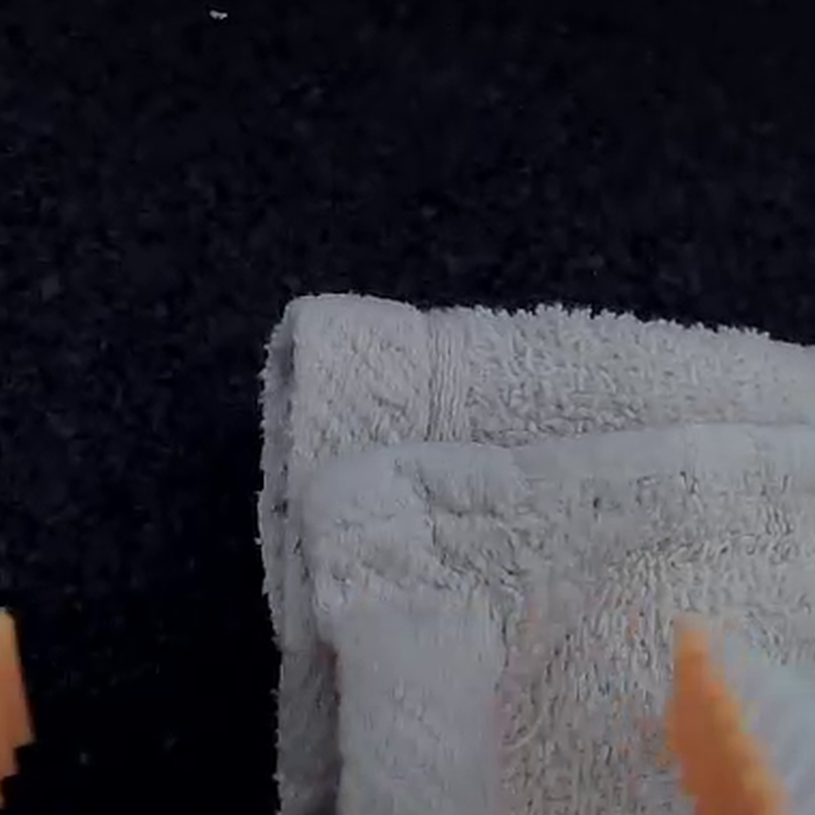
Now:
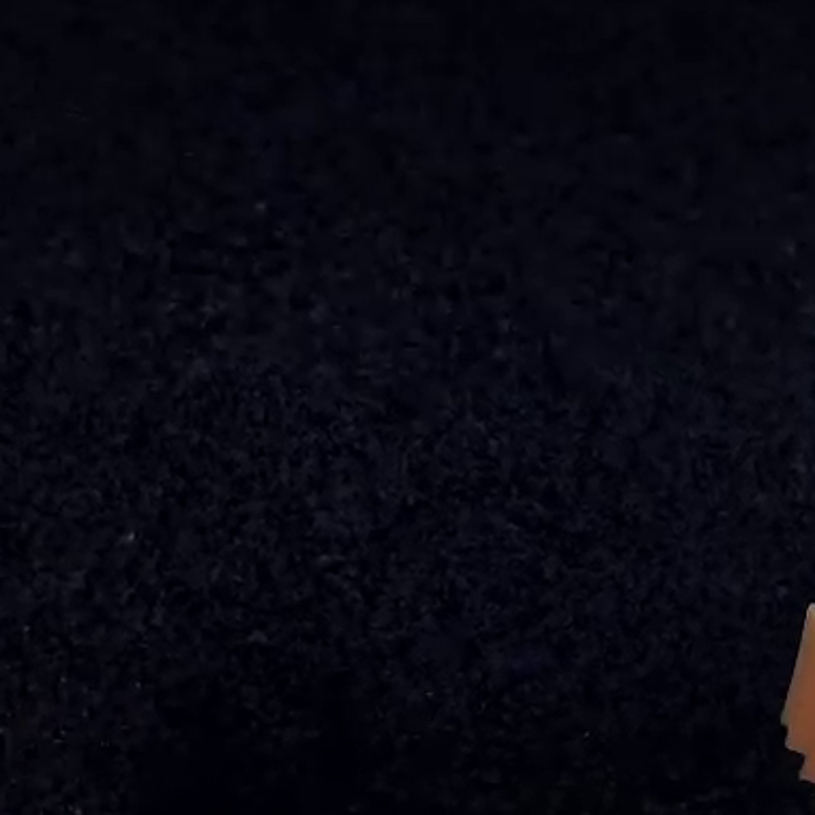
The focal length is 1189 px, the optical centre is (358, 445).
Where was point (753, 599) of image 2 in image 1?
out of view
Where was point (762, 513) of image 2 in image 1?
out of view
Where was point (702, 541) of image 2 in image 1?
out of view
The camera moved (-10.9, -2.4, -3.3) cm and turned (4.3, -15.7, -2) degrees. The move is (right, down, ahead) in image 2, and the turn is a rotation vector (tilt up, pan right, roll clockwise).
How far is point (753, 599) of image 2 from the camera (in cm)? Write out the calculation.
In image 1: out of view, so can't triangulate
Estimated depth ≈ 17.7 cm
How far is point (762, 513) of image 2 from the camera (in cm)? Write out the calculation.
In image 1: out of view, so can't triangulate
Estimated depth ≈ 18.2 cm
